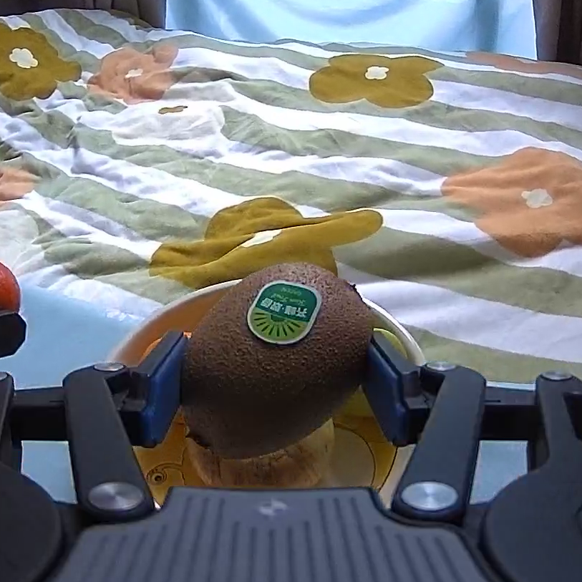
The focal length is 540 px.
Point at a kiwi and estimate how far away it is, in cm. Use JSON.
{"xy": [254, 396], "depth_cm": 11.6}
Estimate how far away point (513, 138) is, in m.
0.848
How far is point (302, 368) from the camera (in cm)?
11.7
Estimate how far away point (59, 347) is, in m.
0.368
